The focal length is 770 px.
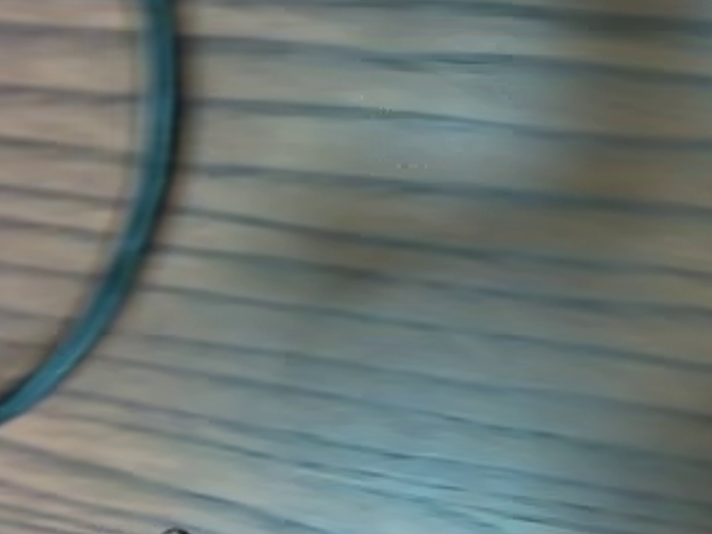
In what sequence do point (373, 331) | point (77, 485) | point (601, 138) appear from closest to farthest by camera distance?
point (601, 138), point (373, 331), point (77, 485)

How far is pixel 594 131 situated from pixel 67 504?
4.81 inches

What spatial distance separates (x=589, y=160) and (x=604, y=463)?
52 mm

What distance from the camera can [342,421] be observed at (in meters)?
0.137

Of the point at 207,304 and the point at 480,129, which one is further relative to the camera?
the point at 207,304

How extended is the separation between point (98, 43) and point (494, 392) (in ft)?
0.271

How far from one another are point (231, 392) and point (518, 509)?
5.5 centimetres

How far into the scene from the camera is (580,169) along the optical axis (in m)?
0.112

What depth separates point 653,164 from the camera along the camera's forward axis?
109 mm

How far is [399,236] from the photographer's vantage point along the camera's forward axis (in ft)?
0.406

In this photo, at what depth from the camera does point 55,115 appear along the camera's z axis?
134mm

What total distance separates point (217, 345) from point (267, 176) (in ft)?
0.104

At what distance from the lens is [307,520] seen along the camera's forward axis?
0.480 ft

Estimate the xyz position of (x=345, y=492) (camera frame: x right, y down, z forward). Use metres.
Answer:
(-0.001, 0.041, 0.142)

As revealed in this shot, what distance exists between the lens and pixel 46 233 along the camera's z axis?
14.1cm

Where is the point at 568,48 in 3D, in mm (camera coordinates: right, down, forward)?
(30, -31, 108)

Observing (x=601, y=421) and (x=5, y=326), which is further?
(x=5, y=326)

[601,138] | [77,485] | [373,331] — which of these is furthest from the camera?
[77,485]

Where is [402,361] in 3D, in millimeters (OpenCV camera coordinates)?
(8, 16, 130)

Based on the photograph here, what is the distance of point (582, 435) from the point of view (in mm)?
125

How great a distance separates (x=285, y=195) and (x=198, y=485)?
60 millimetres

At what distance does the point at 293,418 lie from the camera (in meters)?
0.140
